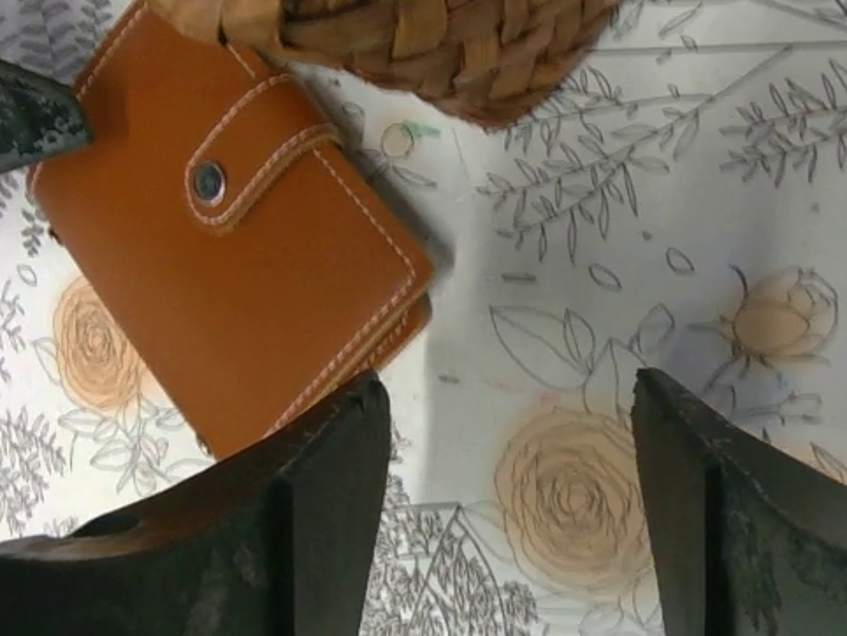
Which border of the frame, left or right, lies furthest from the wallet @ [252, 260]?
right

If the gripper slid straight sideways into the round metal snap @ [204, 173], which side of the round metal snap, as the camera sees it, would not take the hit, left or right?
left

